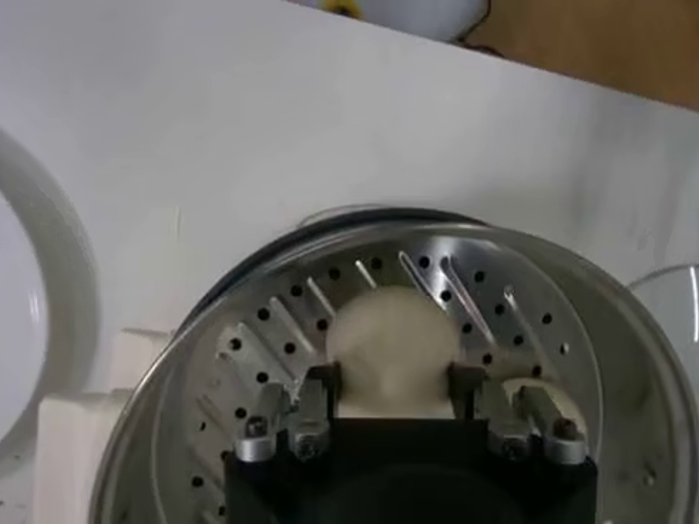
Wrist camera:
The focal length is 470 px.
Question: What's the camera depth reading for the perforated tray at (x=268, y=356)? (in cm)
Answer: 27.3 cm

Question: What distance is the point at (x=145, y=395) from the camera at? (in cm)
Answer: 21.2 cm

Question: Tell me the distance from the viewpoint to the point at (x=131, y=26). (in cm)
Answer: 36.0 cm

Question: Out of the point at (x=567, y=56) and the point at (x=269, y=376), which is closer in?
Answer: the point at (x=269, y=376)

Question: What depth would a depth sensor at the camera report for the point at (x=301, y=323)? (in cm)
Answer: 27.2 cm

